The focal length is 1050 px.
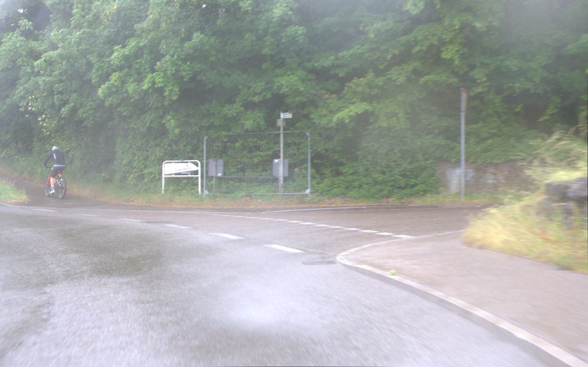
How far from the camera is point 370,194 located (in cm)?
2956

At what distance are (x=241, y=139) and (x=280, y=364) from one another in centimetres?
2404

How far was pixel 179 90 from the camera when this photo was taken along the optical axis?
2988 cm

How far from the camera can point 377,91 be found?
29.1 m

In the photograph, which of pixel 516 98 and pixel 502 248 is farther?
pixel 516 98

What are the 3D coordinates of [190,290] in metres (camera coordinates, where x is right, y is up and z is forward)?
(-1.18, -1.28, 12.21)

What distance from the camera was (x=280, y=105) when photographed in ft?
104

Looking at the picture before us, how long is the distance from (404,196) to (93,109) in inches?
453

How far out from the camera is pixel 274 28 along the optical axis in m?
29.1

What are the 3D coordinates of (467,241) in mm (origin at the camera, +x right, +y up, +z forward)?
(2884, -1000, 17229)

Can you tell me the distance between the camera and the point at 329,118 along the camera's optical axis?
29.1 metres

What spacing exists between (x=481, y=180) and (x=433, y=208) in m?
2.30

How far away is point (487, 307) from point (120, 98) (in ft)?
81.4

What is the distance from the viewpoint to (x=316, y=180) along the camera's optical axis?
30350 mm

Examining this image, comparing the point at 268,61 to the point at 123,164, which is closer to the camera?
the point at 268,61

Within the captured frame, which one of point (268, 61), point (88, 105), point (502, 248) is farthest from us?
point (88, 105)

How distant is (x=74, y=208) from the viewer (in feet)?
97.8

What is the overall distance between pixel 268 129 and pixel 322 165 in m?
1.95

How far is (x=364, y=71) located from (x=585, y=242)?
61.1 feet

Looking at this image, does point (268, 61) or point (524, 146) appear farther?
point (268, 61)

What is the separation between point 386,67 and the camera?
30753 mm

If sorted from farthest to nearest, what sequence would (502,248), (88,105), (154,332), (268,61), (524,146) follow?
(88,105)
(268,61)
(524,146)
(502,248)
(154,332)

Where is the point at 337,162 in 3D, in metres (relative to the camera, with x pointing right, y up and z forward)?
(1.33, 0.51, 30.68)
